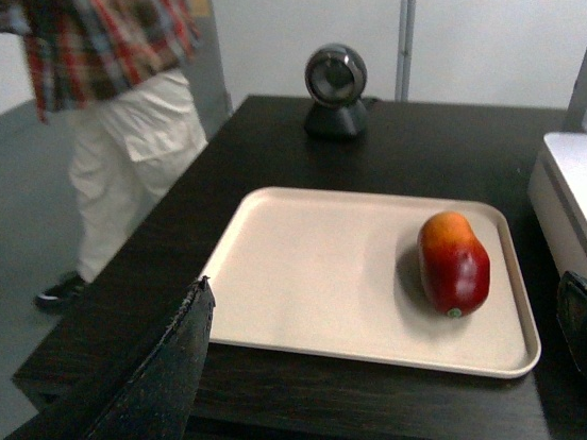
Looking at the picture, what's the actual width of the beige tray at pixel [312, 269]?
Around 0.302 metres, I'd say.

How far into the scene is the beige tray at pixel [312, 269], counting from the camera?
Its depth is about 0.430 metres.

